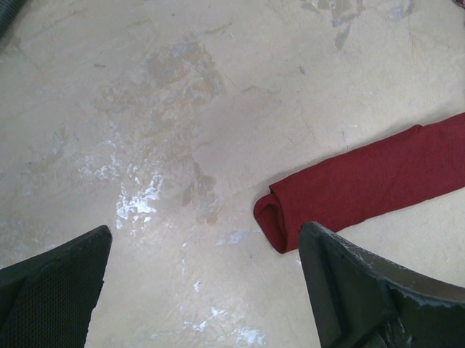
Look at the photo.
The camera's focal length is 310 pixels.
To be in line with the dark red napkin at (425, 162), the fingertips should slide 24 centimetres to the right.
Projected onto the approach axis, the distance from the fingertips to the dark red napkin at (425, 162) comes to 18 centimetres.
